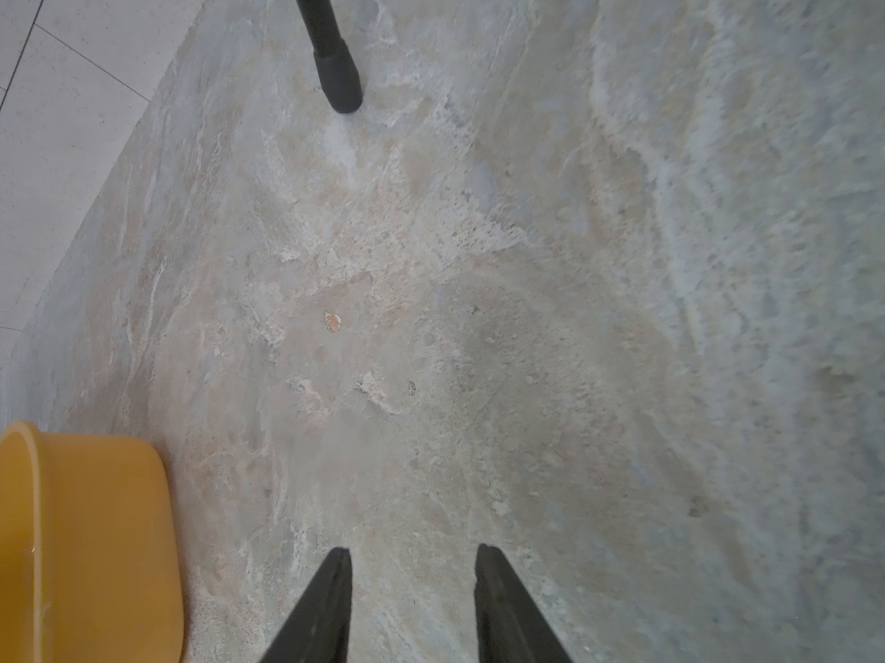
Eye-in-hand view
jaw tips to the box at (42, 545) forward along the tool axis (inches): 2
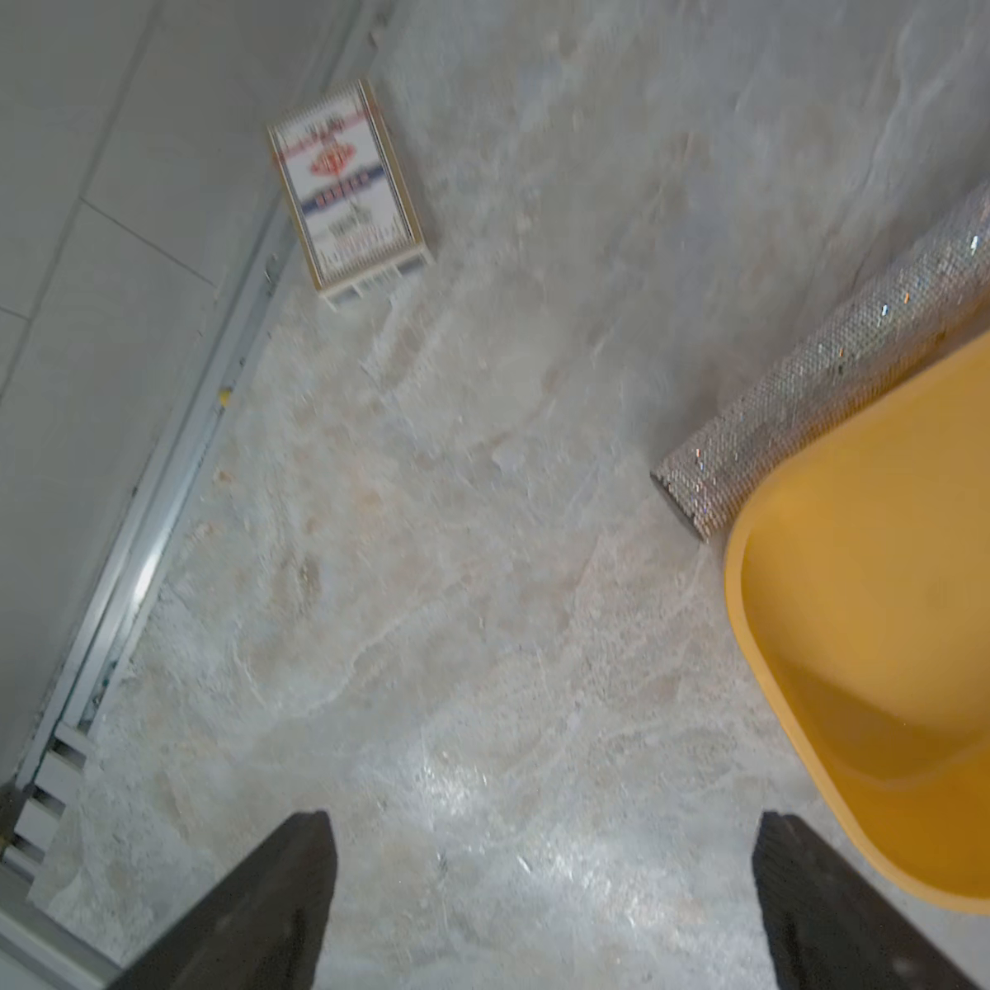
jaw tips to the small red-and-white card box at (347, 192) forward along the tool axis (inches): 10
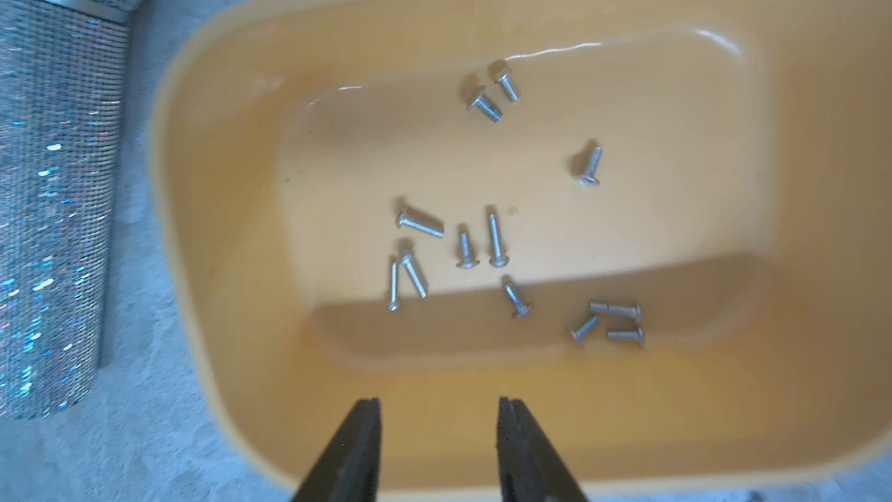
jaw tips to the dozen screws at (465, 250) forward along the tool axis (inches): 3
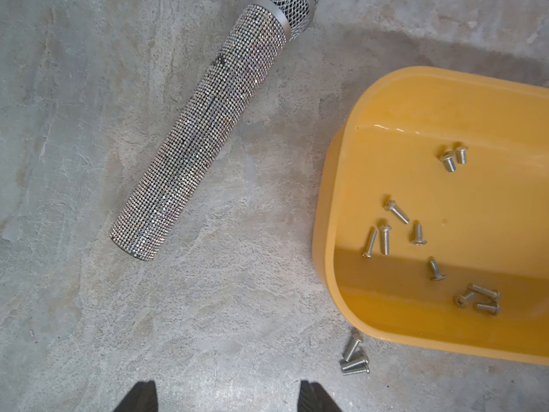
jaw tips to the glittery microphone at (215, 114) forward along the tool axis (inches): 6
